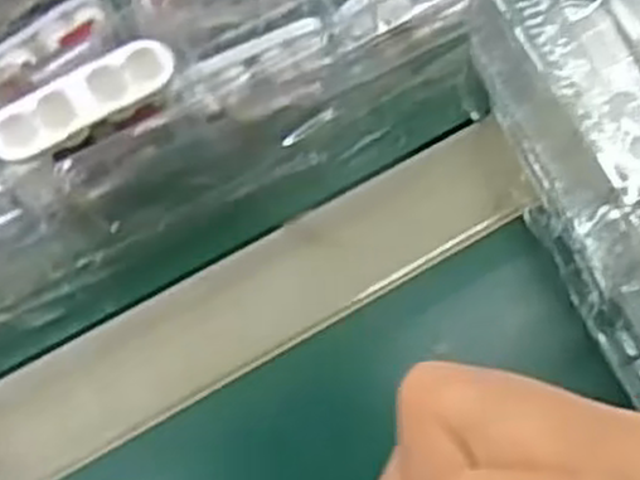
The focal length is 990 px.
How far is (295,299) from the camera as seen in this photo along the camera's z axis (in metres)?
0.368

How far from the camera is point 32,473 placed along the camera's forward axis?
35.2cm

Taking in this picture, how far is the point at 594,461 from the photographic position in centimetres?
14.5

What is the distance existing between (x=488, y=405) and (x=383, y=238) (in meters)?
0.224

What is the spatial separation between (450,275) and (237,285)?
7.8 cm

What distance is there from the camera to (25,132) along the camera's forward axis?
0.340 m

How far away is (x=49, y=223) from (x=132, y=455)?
88mm

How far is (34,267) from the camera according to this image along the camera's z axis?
0.376m

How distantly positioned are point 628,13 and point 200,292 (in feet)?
0.591

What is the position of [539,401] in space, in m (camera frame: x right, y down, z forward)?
(0.035, 0.025, 0.153)

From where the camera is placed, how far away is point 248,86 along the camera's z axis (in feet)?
1.272

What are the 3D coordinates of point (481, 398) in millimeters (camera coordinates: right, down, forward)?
(25, 24, 151)

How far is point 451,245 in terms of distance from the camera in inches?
14.61

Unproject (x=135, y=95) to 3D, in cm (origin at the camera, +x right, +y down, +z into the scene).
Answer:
(-6.0, -4.9, 34.4)

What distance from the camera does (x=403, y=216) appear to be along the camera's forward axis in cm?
37.4

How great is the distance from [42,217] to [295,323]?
9.8cm

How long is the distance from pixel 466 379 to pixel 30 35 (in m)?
0.294

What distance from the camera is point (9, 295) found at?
37.4 centimetres
